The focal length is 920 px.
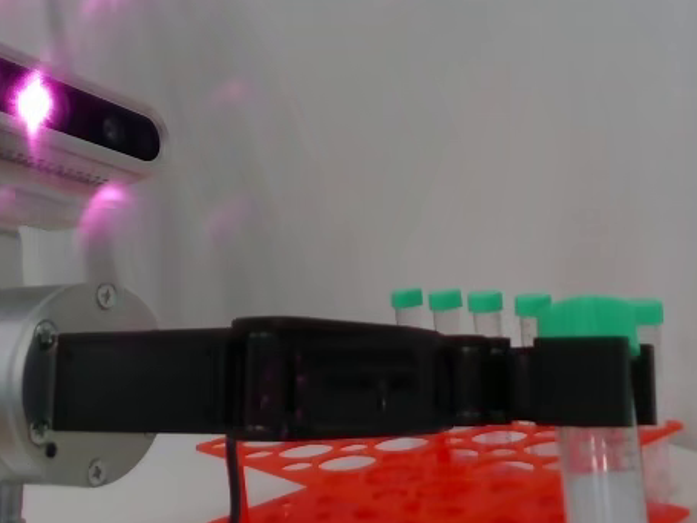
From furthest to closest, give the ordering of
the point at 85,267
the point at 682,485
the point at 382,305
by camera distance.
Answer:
1. the point at 85,267
2. the point at 382,305
3. the point at 682,485

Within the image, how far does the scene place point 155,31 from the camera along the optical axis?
0.980 metres

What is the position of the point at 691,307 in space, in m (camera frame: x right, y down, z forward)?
(0.206, 0.028, 0.550)

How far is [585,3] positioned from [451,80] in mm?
128

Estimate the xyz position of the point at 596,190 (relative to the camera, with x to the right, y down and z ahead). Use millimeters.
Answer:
(160, -45, 591)

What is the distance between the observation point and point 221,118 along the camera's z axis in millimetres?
915

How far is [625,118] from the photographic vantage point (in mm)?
565

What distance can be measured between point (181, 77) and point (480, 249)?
42.8 centimetres

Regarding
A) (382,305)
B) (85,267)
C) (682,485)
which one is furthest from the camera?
(85,267)

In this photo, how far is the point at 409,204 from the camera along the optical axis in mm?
728

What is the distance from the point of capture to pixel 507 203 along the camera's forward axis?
650mm

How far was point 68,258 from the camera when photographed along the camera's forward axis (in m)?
1.093

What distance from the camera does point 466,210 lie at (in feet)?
2.237

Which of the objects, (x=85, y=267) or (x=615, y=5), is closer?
(x=615, y=5)

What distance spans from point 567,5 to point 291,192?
13.32 inches

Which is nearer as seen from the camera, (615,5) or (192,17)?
(615,5)

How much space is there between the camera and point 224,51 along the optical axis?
0.894 m

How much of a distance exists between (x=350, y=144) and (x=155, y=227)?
35.4 centimetres

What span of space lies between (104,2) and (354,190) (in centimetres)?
45.4

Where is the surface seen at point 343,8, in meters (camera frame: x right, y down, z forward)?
(-0.004, -0.207, 0.755)

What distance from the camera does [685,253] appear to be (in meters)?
0.548

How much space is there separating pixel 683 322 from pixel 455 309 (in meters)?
0.145
